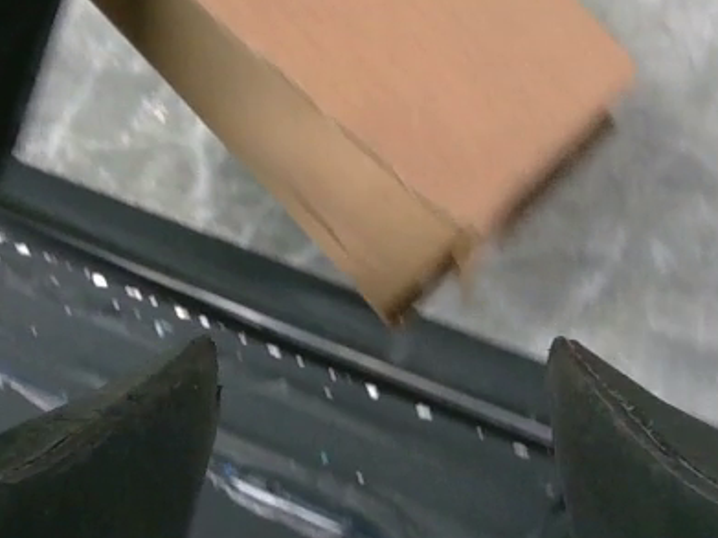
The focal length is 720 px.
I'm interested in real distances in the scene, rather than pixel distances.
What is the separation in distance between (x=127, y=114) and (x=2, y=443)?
0.207 metres

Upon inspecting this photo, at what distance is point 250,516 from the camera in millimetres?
299

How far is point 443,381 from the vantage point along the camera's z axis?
0.264m

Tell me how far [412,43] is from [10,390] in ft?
0.940

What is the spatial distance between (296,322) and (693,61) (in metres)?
0.164

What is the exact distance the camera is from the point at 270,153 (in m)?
0.150

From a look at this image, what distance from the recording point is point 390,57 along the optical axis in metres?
0.105

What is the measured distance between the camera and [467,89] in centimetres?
10.7

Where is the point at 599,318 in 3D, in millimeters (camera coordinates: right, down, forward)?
(80, 17, 236)

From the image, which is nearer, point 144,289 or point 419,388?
point 419,388

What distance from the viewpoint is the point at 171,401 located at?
121 mm

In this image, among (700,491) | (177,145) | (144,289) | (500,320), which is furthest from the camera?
(144,289)

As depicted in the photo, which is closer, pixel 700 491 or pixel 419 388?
pixel 700 491

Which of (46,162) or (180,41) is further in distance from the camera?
(46,162)

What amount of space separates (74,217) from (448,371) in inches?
6.46

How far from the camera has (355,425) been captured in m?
0.277

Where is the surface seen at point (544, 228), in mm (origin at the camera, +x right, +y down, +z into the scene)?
(61, -13, 235)

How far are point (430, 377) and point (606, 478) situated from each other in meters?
0.163

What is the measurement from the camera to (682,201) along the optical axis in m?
0.219

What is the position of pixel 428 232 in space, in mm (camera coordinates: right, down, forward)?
(14, -7, 141)

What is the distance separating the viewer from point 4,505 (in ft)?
0.243

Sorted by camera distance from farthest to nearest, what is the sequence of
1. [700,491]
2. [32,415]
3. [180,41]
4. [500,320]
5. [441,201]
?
[32,415] → [500,320] → [180,41] → [441,201] → [700,491]

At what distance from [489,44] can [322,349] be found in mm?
181
